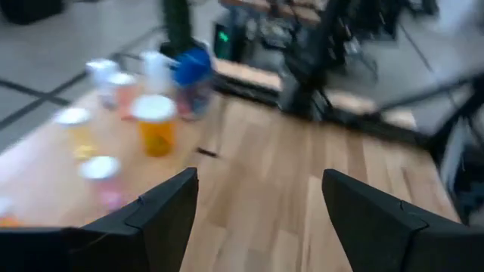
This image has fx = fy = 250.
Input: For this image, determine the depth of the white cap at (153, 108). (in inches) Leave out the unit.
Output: 11.1
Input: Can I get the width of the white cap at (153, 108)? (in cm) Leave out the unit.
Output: 5.1
